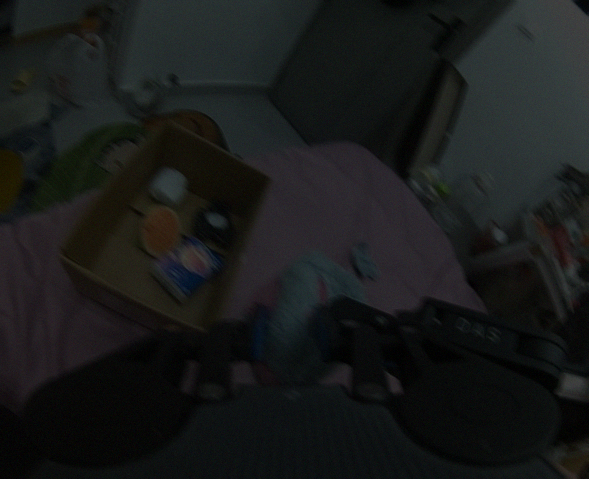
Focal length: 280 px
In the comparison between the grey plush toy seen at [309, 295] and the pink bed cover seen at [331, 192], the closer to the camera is the grey plush toy.
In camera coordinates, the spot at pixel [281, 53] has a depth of 1.250 m.
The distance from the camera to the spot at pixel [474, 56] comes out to 0.687 m.
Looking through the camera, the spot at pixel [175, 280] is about 0.256 m away.
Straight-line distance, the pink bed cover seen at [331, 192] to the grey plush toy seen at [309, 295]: 0.381 m.
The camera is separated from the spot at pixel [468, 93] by 0.779 m.
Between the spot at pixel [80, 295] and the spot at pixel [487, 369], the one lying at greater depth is the spot at pixel [80, 295].
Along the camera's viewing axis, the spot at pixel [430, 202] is 0.765 m out.
